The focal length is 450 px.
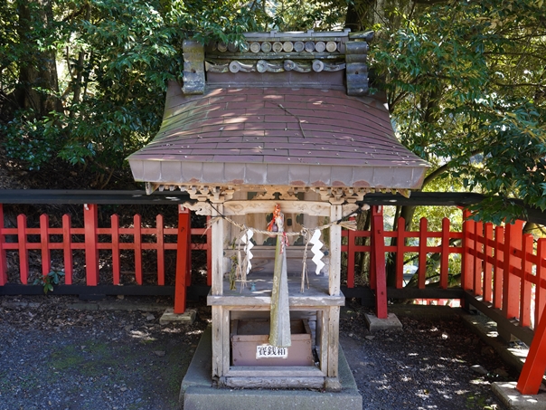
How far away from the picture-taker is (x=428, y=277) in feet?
31.6

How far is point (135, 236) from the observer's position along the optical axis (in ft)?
21.2

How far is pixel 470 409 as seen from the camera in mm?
4356

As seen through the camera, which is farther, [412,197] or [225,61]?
[412,197]

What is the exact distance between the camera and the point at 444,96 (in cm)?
690

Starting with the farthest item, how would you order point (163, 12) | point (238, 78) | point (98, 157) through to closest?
point (98, 157) > point (163, 12) > point (238, 78)

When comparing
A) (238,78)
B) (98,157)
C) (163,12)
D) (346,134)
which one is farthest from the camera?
(98,157)

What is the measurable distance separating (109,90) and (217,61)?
6.76 feet

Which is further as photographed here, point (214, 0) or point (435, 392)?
point (214, 0)

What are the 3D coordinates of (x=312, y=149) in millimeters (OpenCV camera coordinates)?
(325, -456, 3706)

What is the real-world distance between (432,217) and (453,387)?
598 centimetres

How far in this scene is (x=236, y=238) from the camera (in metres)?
5.30

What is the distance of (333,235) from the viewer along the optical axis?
422 centimetres

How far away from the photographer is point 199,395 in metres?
4.13

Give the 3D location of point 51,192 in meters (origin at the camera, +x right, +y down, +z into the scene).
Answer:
(-3.12, -0.18, 6.32)

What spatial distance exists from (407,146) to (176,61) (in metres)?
3.31

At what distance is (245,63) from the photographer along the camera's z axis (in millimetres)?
5126

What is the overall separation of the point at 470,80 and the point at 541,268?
220 centimetres

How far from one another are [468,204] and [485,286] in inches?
45.1

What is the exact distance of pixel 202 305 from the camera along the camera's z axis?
22.3 ft

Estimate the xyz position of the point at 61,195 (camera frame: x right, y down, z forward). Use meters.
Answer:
(-2.94, -0.14, 6.27)

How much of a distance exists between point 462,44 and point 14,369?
633 centimetres

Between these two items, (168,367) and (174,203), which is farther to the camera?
(174,203)
